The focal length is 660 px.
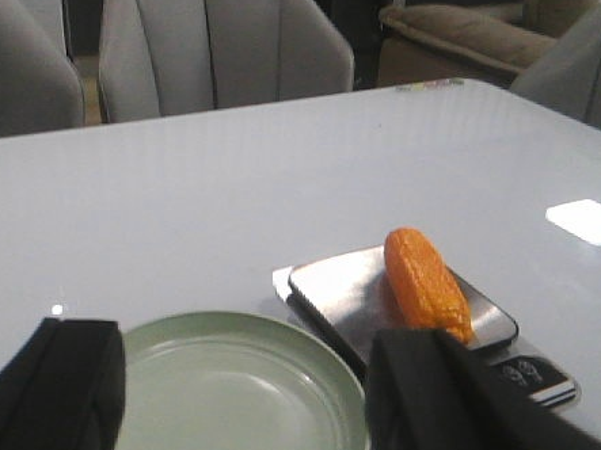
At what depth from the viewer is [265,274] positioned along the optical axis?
1.998 feet

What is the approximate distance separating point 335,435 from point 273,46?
3.073 ft

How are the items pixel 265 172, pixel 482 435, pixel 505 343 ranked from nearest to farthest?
pixel 482 435 < pixel 505 343 < pixel 265 172

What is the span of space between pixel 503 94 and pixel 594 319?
600 millimetres

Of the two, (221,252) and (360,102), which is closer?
(221,252)

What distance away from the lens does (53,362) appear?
96 millimetres

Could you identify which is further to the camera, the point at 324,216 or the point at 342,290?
the point at 324,216

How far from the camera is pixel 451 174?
829 mm

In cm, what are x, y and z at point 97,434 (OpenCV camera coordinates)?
(-2.8, 2.9, 9.2)

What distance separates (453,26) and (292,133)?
1.023 meters

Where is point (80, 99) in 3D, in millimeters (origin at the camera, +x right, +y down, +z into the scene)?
(-344, -197, 1020)

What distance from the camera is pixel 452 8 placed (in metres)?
1.847

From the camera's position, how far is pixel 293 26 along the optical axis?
1226mm

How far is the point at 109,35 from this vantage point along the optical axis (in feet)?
3.536

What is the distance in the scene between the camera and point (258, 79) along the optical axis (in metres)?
1.256

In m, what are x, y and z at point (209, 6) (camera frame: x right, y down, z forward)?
(-0.168, -0.404, 1.214)

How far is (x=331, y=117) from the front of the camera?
97.3 cm

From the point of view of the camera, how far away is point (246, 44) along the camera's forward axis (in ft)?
4.055

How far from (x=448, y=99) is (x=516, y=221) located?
38.8 cm

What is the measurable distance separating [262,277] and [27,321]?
20.3 centimetres

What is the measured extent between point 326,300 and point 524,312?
0.189m

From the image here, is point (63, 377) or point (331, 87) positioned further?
point (331, 87)

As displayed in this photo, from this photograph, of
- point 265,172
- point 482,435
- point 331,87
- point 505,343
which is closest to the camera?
point 482,435
